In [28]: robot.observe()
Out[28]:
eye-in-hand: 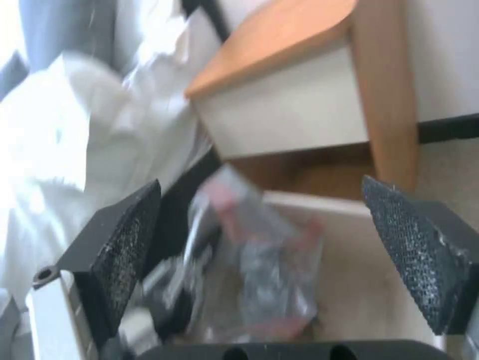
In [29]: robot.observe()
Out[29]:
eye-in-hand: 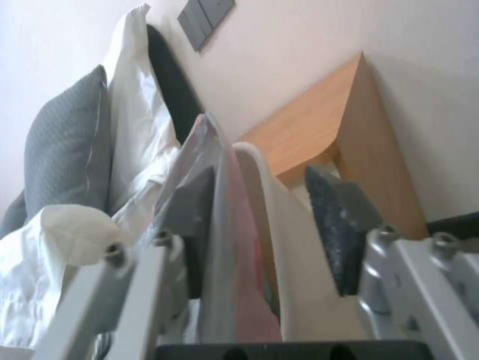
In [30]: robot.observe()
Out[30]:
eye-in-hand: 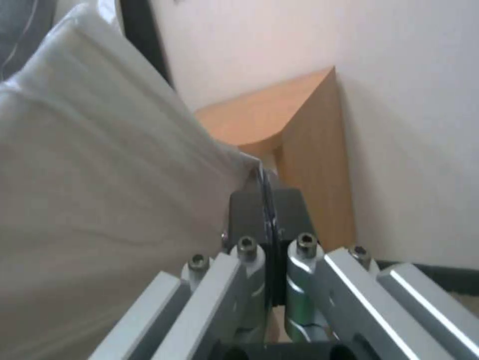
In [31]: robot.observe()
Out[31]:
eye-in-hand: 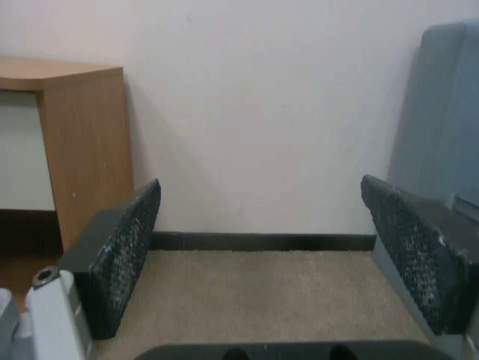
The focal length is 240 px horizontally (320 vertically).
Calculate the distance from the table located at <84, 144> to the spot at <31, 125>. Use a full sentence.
The real-world distance between the table located at <84, 144> and the spot at <31, 125> is approximately 4.3 inches.

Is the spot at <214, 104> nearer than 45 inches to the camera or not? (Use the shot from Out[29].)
yes

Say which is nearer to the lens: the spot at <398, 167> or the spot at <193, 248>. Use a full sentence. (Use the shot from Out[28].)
Of the spot at <398, 167> and the spot at <193, 248>, nearest the camera position is the spot at <193, 248>.

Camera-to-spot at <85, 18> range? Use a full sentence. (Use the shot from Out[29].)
Along the camera's viewing axis, the spot at <85, 18> is 33.6 inches out.

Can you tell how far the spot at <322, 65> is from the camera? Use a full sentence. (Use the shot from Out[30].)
Judging by eye, the spot at <322, 65> is 21.0 inches from the camera.

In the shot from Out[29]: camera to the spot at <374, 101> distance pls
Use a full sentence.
The camera depth at the spot at <374, 101> is 20.0 inches.

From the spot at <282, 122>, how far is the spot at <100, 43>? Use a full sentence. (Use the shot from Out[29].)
The vector from the spot at <282, 122> to the spot at <100, 43> has a length of 28.7 inches.

